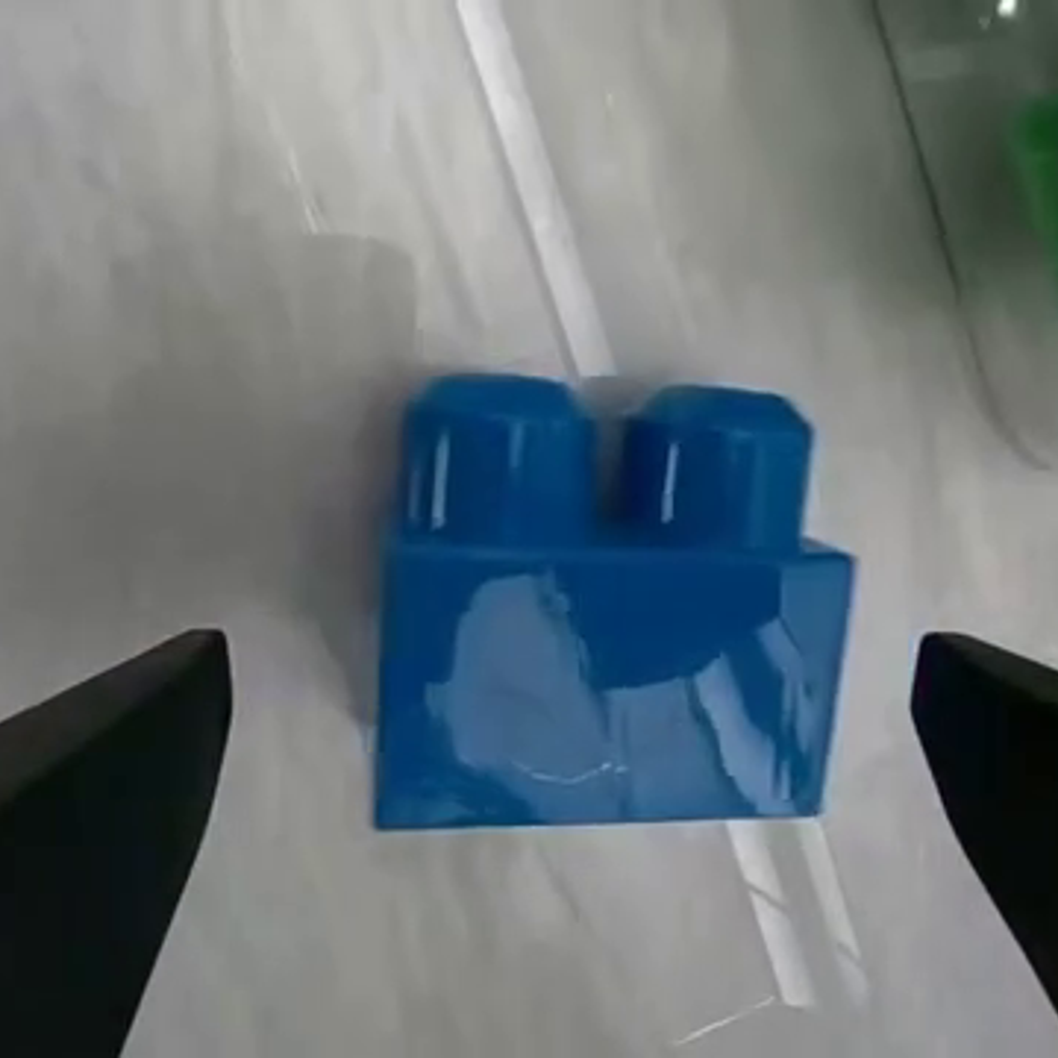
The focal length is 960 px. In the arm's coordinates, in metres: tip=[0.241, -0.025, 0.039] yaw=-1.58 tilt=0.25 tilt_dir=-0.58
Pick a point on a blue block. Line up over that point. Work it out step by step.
Blue block: pixel (606, 601)
Spot straight below the gripper: (533, 636)
Error right in the image ≈ 0.010 m
Error up in the image ≈ 0.004 m
Image right, in the arm's axes = (cos(yaw), sin(yaw)) = (cos(-1.58), sin(-1.58)) = (-0.009, -1.000)
Image up, in the arm's axes = (-sin(yaw), cos(yaw)) = (1.000, -0.009)
Move = error right × image right + error up × image up = 0.010 × (-0.009, -1.000) + 0.004 × (1.000, -0.009) = (0.004, -0.010) m
New position = tip + move = (0.241, -0.025) + (0.004, -0.010) = (0.245, -0.035) m
Distance to move = √(0.004² + (-0.010)²) = 0.011 m
Lined up before moving (within 0.02 m)? 0.011 < 0.02, so yes
